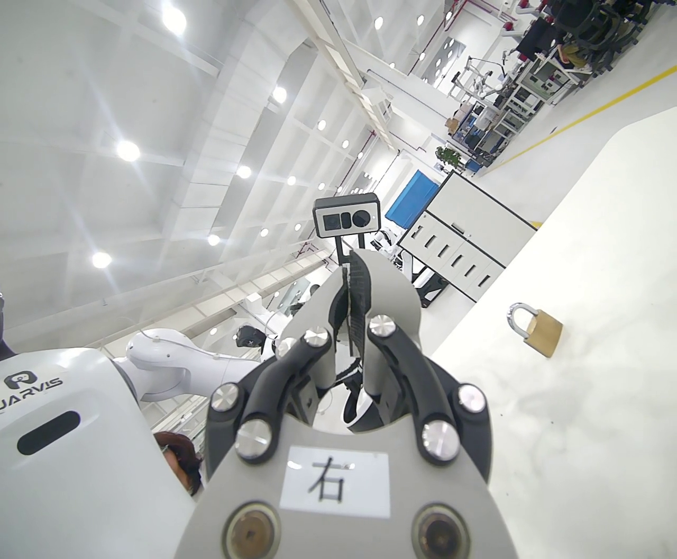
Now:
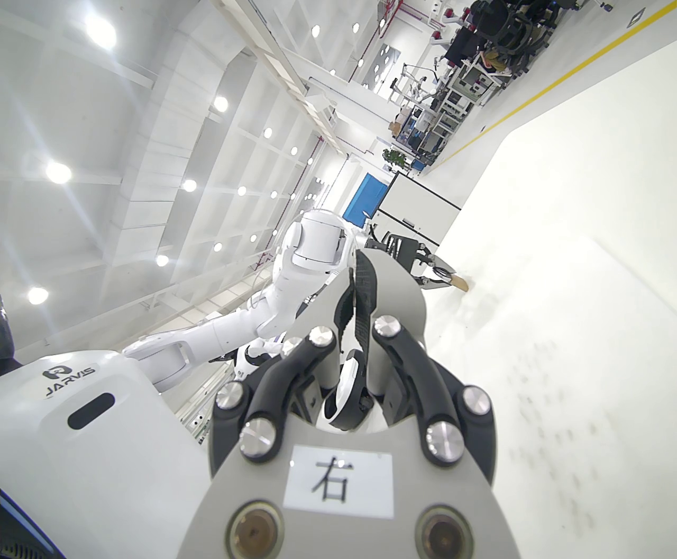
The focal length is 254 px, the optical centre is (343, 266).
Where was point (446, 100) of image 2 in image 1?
[513, 97]
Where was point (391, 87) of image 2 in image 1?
[453, 81]
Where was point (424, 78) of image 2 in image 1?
[490, 73]
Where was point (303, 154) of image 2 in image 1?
[354, 148]
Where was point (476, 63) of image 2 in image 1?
[551, 58]
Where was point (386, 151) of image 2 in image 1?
[440, 149]
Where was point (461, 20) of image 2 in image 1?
[537, 11]
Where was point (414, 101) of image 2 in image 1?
[477, 97]
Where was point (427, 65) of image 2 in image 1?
[494, 59]
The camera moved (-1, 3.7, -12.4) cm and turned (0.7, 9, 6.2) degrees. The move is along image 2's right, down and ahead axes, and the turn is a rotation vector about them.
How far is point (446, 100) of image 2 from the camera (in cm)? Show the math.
In image 1: (513, 97)
Lens distortion: too large to triangulate
Estimated depth ~ 599.3 cm
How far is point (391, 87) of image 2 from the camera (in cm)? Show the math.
In image 1: (453, 81)
Lens distortion: small
Without the rotation = (453, 81) rotated by (-0.7, -9, -6.2) degrees = (389, 86)
Parallax in x = 389 - 391 = -2 px, too small to triangulate
Estimated depth ~ 661.4 cm
